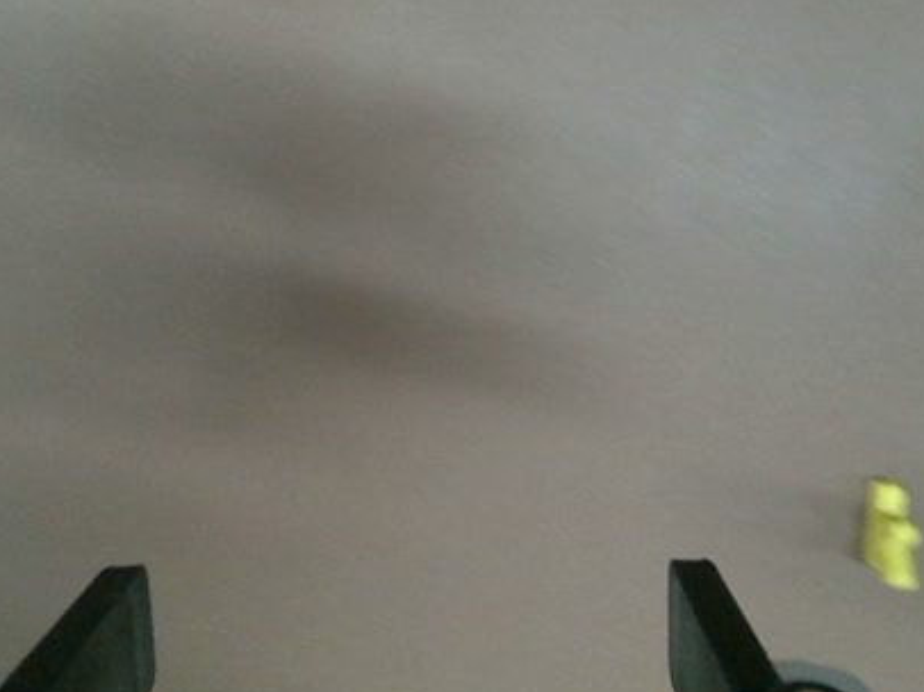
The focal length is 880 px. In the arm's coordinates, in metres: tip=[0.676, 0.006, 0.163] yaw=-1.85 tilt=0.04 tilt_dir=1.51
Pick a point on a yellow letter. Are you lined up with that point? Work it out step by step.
Yellow letter: pixel (891, 533)
Where the gripper would land: (454, 361)
Gap right in the picture ≈ 0.163 m
Gap up in the picture ≈ -0.067 m
Picture right, in the arm's axes = (cos(yaw), sin(yaw)) = (cos(-1.85), sin(-1.85)) = (-0.276, -0.961)
Picture up, in the arm's axes = (-sin(yaw), cos(yaw)) = (0.961, -0.276)
Move = gap right * picture right + gap up * picture up = 0.163 * (-0.276, -0.961) + (-0.067) * (0.961, -0.276) = (-0.109, -0.138) m
New position = tip + move = (0.676, 0.006) + (-0.109, -0.138) = (0.567, -0.132) m
Distance to move = sqrt((-0.109)^2 + (-0.138)^2) = 0.176 m
Lined up (within 0.02 m)? 0.176 >= 0.02, so no
